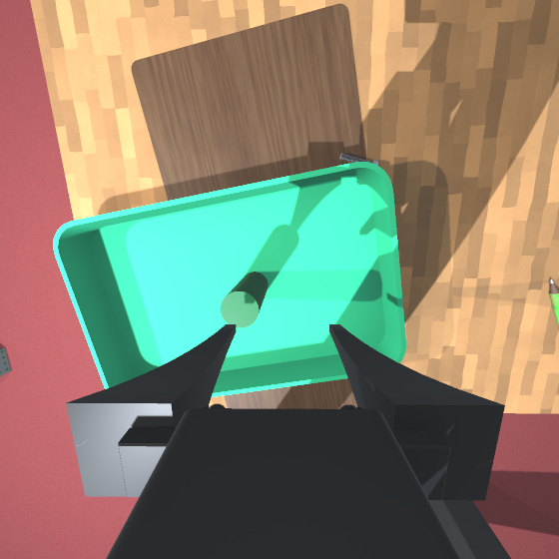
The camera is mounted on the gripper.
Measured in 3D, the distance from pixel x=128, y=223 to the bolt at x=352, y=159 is 23.7cm.
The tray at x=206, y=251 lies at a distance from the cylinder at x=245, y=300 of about 10.3cm.
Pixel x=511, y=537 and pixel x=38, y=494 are 235.4cm apart.
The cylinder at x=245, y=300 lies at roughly 18.0cm from the camera.
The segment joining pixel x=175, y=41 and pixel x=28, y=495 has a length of 204.3cm.
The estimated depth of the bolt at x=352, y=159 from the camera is 22.9cm.
